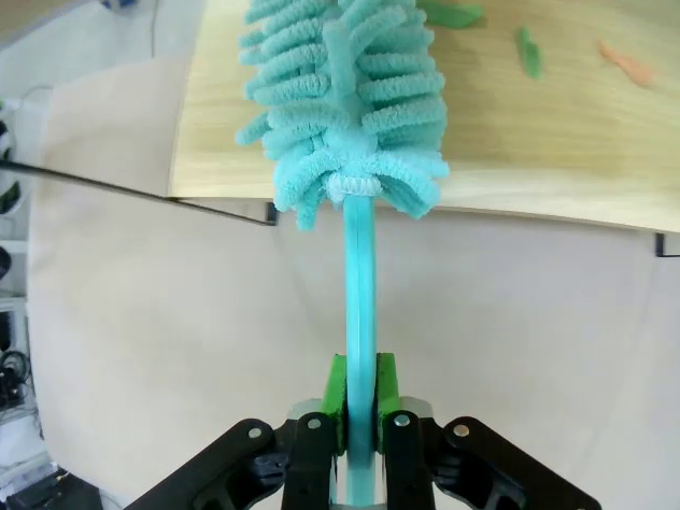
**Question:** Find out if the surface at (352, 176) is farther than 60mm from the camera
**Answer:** Yes

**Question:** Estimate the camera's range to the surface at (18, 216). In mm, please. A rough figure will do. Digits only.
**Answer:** 1536

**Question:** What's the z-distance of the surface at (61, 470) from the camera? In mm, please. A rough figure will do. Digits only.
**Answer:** 1499

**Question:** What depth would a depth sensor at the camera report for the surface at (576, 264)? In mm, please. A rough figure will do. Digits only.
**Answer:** 315

